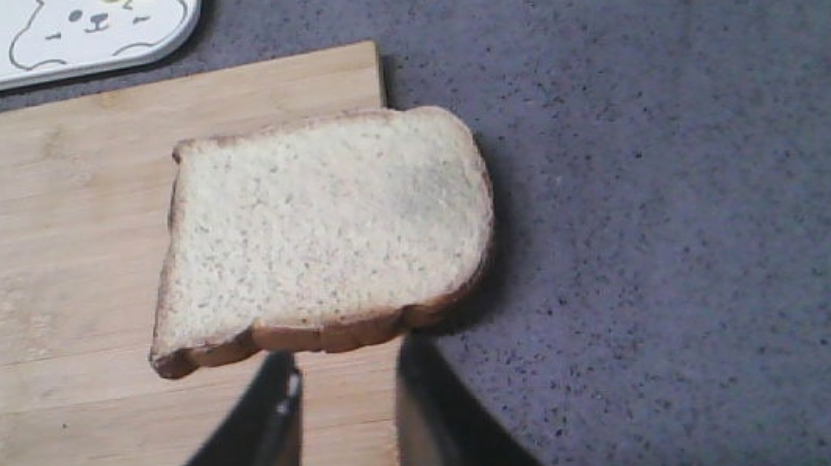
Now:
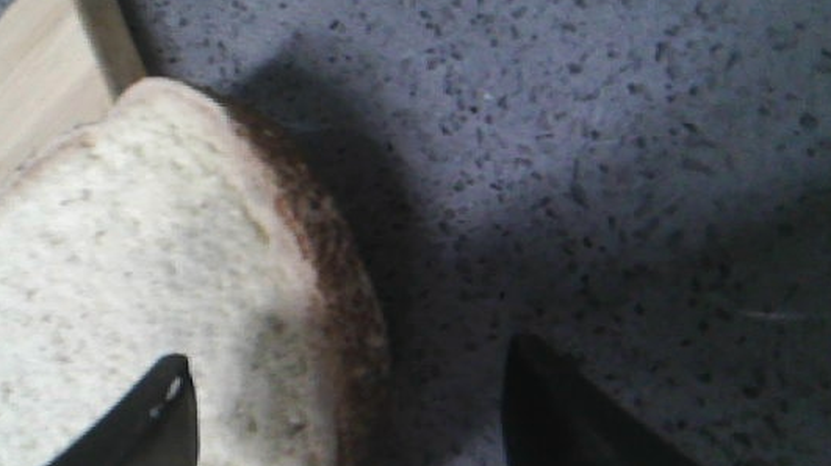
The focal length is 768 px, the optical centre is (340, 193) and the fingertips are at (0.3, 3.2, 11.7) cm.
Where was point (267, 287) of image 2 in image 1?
[465, 201]
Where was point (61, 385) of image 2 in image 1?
[329, 205]
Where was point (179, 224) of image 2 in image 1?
[427, 165]
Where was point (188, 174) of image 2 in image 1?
[440, 148]
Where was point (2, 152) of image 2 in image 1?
[297, 106]
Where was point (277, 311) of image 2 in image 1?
[466, 211]
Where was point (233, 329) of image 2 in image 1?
[441, 211]
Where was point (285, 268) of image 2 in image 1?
[477, 197]
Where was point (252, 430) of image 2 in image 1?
[435, 249]
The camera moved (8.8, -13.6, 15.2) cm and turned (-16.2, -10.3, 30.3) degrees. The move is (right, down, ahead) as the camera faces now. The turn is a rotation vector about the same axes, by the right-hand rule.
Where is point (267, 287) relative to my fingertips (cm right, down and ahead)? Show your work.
Match in image 1: (465, 201)
Lens distortion: small
Corrected for the turn = (465, 201) rotated by (16.2, 10.3, -30.3) degrees = (542, -127)
Shift in y = -127 - 287 = -414 px
Pixels from centre = -127 - 193 = -320 px
Depth = (focal length * move down - pixels from centre * move ahead) / shift = (768 * (-13.6) - (-320) * 15.2) / (-414) = (-10444.8 - (-4864)) / (-414) = -5580.8 / (-414) = 13.5 cm
Right of the camera = (x - centre x) * depth / focal length = (267 - 340) * 13.5 / 768 = -1.3 cm
Down from the camera = (y - centre y) * depth / focal length = (287 - 193) * 13.5 / 768 = 1.7 cm
Offset = (right, down, depth) - fingertips = (-1.3, 1.7, 13.5) - (0.3, 3.2, 11.7) = (-1.6, -1.5, 1.8) cm
Between the fingers? no
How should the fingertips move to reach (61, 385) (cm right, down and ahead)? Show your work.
Match in image 1: (329, 205)
Lens distortion: small
Corrected for the turn = (329, 205) rotated by (16.2, 10.3, -30.3) degrees = (414, -42)
Shift in y = -42 - 385 = -427 px
Pixels from centre = -42 - 193 = -235 px
Depth = (focal length * move down - pixels from centre * move ahead) / shift = (768 * (-13.6) - (-235) * 15.2) / (-427) = (-10444.8 - (-3572)) / (-427) = -6872.8 / (-427) = 16.1 cm
Right of the camera = (x - centre x) * depth / focal length = (61 - 340) * 16.1 / 768 = -5.8 cm
Down from the camera = (y - centre y) * depth / focal length = (385 - 193) * 16.1 / 768 = 4.0 cm
Offset = (right, down, depth) - fingertips = (-5.8, 4.0, 16.1) - (0.3, 3.2, 11.7) = (-6.1, 0.8, 4.4) cm
Between the fingers? no
